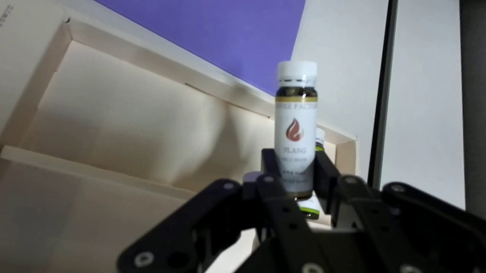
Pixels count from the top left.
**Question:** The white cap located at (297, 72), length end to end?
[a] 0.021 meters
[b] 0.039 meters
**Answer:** [a]

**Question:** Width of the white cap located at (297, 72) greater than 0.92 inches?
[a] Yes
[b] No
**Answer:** [b]

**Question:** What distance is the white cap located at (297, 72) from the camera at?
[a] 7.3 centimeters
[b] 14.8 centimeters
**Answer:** [b]

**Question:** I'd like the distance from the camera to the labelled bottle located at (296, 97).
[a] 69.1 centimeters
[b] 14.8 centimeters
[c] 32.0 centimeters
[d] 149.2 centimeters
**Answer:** [b]

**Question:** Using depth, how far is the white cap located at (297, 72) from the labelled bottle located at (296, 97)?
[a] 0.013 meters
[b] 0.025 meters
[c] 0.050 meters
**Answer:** [a]

